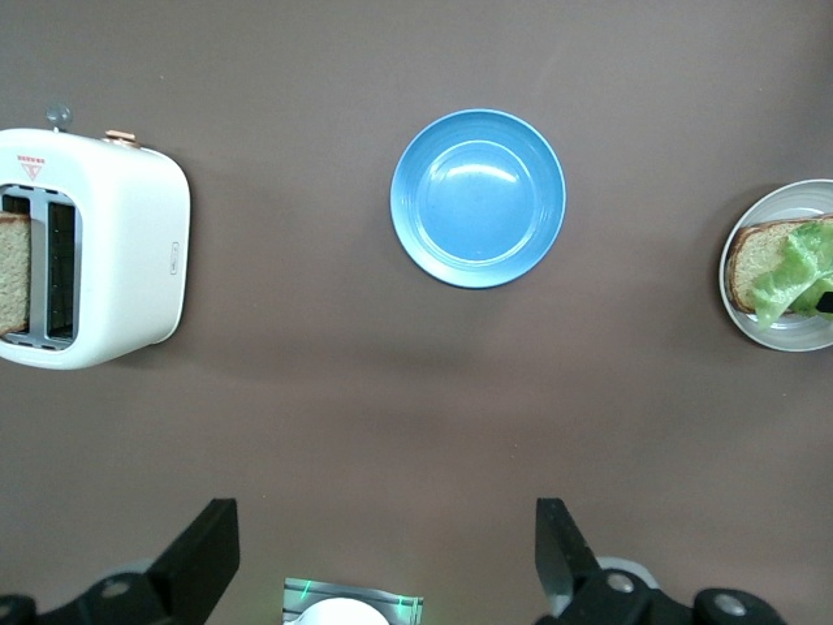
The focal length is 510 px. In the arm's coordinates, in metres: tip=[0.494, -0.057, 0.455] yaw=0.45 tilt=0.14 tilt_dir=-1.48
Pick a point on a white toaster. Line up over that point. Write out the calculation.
White toaster: at (106, 201)
Spot straight below the gripper: (431, 287)
Gap right in the picture ≈ -0.292 m
Gap up in the picture ≈ 0.108 m
Picture right, in the arm's axes = (cos(yaw), sin(yaw)) = (cos(0.45), sin(0.45)) = (0.900, 0.435)
Picture up, in the arm's axes = (-sin(yaw), cos(yaw)) = (-0.435, 0.900)
Move = gap right × picture right + gap up × picture up = -0.292 × (0.900, 0.435) + 0.108 × (-0.435, 0.900) = (-0.310, -0.030) m
Target = tip + move = (0.494, -0.057) + (-0.310, -0.030) = (0.184, -0.087) m
Length of the move = √((-0.310)² + (-0.030)²) = 0.311 m
Lined up before the move (within 0.02 m)? 0.311 ≥ 0.02, so no
